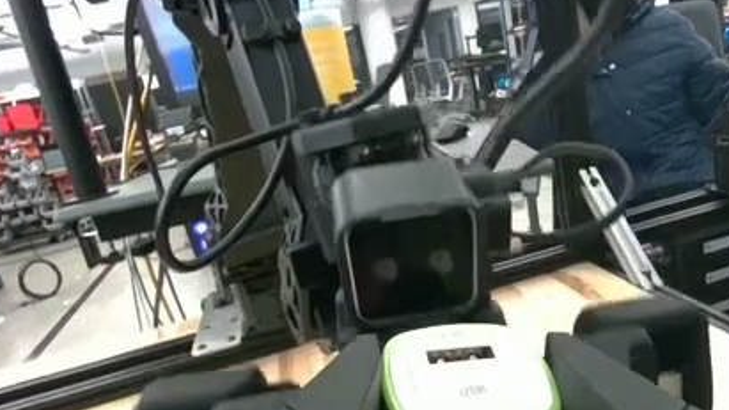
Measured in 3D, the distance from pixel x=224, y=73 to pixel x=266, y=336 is 27.7 centimetres.
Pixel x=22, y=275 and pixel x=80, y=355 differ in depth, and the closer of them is pixel x=80, y=355.
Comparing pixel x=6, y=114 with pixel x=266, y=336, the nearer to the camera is pixel x=266, y=336.
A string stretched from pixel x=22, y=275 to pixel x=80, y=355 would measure 424.8 centimetres.
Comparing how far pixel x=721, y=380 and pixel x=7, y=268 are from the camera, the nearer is pixel x=721, y=380.
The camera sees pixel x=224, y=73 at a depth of 44.8 centimetres.
